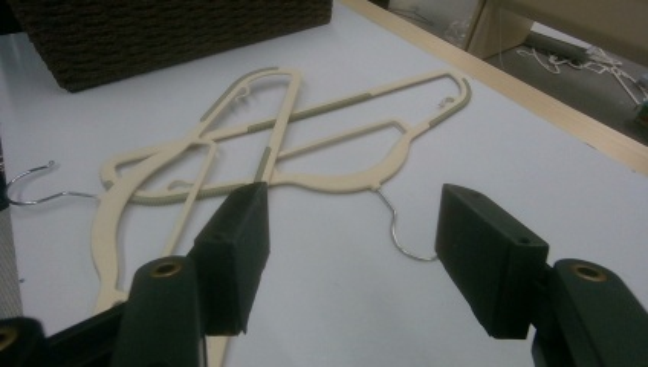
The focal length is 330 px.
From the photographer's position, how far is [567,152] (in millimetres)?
346

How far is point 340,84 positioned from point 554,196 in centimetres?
25.4

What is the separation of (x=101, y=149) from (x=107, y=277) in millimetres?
141

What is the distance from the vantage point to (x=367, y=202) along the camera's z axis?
11.19 inches

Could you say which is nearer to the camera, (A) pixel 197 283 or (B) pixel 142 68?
(A) pixel 197 283

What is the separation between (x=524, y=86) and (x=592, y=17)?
4.749 feet

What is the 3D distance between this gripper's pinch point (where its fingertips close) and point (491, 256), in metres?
0.049

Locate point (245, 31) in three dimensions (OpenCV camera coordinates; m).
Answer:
(-0.104, -0.203, 0.442)

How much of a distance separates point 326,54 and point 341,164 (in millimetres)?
215

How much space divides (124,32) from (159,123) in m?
0.115

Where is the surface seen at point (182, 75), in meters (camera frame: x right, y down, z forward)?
(-0.170, -0.130, 0.400)

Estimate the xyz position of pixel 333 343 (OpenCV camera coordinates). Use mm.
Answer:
(7, 100, 207)

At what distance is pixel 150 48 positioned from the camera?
383 mm

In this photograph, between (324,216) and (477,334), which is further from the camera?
(324,216)

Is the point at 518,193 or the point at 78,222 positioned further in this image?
the point at 518,193

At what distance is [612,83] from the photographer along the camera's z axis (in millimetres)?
1764

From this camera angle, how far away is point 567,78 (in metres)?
1.769

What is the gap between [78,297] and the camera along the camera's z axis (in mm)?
218

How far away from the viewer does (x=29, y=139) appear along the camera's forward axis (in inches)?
12.30

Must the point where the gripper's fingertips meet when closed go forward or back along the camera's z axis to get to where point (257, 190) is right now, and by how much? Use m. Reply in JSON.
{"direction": "back", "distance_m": 0.019}

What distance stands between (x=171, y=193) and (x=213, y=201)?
0.112 feet

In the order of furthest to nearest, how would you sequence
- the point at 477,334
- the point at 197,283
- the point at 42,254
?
the point at 42,254
the point at 477,334
the point at 197,283

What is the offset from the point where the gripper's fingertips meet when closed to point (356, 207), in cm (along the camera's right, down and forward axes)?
(1.9, 1.3, 16.8)

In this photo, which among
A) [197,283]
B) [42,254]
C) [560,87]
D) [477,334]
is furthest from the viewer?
[560,87]

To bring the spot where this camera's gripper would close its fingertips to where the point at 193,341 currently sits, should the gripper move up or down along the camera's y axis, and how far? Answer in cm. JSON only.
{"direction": "down", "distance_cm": 1.7}

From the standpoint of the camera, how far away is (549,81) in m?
1.741

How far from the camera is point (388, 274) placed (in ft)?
0.790
